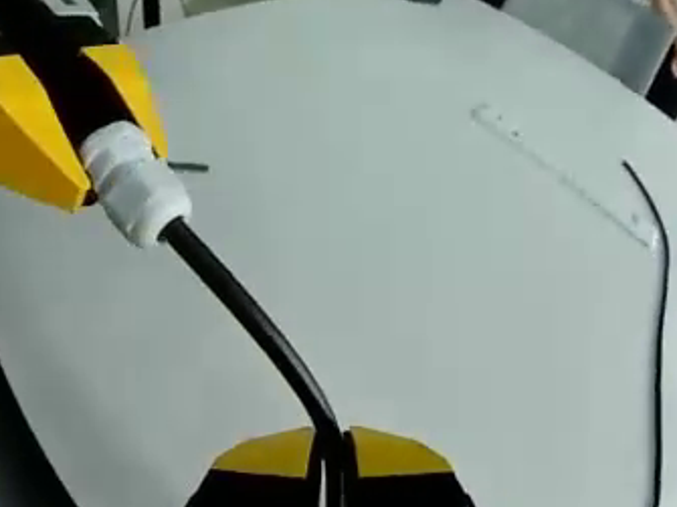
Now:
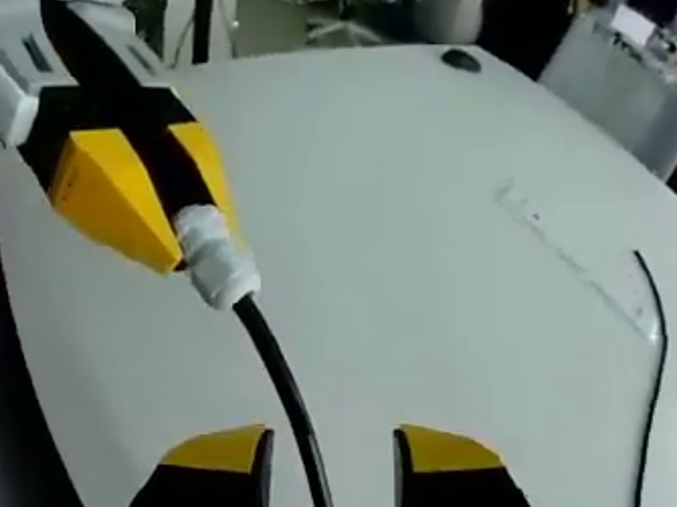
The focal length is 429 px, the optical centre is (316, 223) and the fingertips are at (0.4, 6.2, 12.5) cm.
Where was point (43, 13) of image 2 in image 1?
out of view
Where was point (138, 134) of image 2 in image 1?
[42, 59]
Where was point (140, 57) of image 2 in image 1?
out of view
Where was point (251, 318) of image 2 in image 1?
[188, 247]
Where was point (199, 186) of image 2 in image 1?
[114, 104]
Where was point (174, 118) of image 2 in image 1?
[90, 41]
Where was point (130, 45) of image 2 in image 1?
out of view
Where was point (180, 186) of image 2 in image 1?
[90, 108]
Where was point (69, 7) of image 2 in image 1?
out of view
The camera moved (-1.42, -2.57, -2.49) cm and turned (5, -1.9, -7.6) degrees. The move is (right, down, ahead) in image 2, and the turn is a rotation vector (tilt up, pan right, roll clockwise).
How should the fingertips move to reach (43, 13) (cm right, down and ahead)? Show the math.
In image 1: out of view, so can't triangulate
Depth ≈ 13.4 cm
Right of the camera ≈ -11.3 cm
Down from the camera ≈ -8.7 cm
From the fingertips = (right, down, depth) - fingertips = (-11.3, -8.7, 13.4) - (0.4, 6.2, 12.5) = (-11.7, -14.9, 0.9) cm
Is that point where the fingertips would close? no
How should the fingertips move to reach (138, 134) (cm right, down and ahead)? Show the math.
In image 1: (42, 59)
Lens distortion: too large to triangulate
Depth ≈ 14.1 cm
Right of the camera ≈ -6.4 cm
Down from the camera ≈ -3.2 cm
From the fingertips = (right, down, depth) - fingertips = (-6.4, -3.2, 14.1) - (0.4, 6.2, 12.5) = (-6.8, -9.4, 1.6) cm
Is that point where the fingertips would close? no
